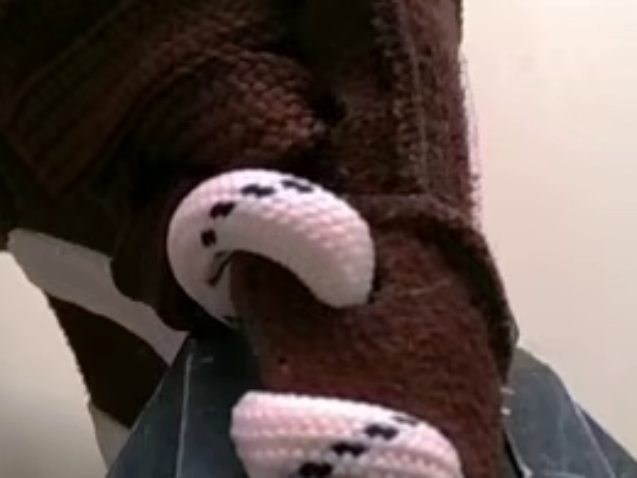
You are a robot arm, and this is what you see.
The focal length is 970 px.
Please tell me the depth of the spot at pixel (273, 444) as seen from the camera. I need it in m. 0.062
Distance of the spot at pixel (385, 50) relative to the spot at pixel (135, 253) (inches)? 1.1
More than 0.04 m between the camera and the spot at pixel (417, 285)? Yes.
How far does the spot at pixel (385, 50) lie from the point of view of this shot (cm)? 7.3
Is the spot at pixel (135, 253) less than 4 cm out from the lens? No.
